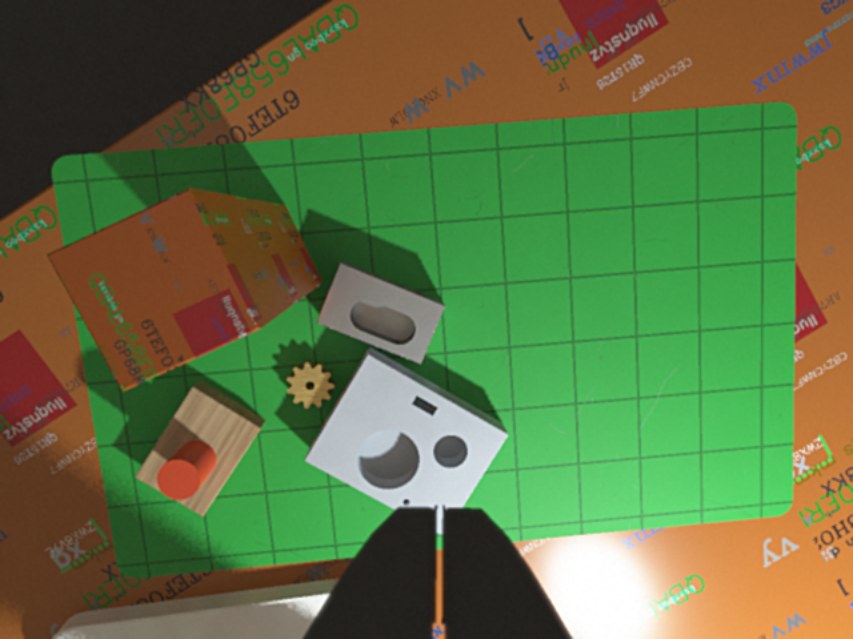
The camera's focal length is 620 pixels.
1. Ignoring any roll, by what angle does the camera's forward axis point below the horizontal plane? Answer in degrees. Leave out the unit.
81
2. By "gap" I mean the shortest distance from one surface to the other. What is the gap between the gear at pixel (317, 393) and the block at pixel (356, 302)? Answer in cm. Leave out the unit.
3
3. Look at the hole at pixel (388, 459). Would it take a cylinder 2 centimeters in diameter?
yes
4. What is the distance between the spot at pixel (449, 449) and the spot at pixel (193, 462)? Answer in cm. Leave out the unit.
17
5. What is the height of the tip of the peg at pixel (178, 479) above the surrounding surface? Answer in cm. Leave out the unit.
3
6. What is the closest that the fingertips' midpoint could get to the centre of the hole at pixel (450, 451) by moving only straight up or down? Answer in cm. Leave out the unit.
9
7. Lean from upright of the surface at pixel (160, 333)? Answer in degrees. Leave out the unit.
90
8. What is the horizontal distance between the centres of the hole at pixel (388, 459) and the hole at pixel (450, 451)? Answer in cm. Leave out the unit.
4
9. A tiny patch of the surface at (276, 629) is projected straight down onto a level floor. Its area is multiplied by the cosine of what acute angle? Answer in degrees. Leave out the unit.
0
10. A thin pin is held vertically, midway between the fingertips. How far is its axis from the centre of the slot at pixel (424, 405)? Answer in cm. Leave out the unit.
5
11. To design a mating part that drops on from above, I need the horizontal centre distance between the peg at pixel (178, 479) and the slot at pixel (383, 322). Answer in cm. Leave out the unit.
16
